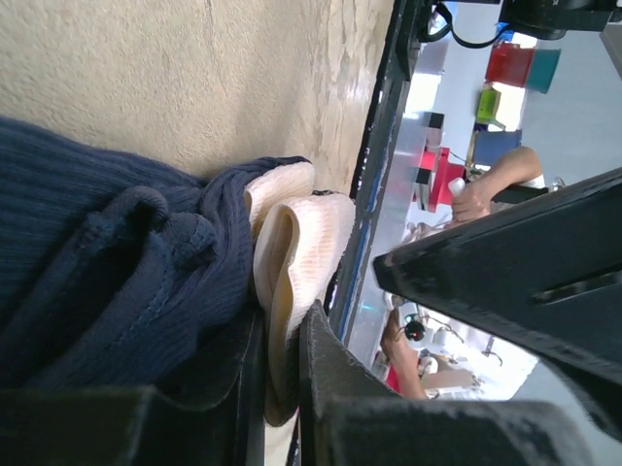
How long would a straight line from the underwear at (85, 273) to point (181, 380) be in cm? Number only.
2.6
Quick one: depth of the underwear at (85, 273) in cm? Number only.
7.3
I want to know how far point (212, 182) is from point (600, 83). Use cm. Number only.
288.2
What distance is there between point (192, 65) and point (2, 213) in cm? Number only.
5.9
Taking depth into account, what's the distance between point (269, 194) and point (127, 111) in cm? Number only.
5.1
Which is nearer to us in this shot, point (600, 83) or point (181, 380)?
point (181, 380)
